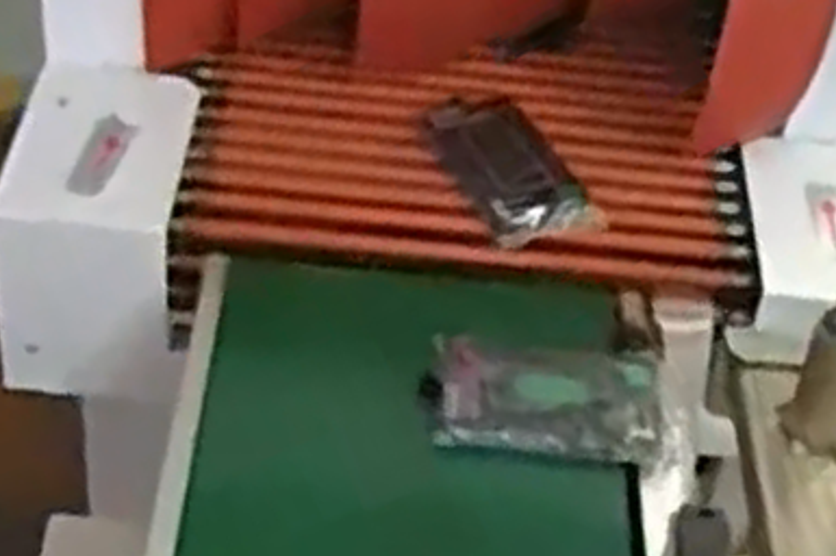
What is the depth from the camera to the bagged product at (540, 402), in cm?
101.2
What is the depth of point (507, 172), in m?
1.20
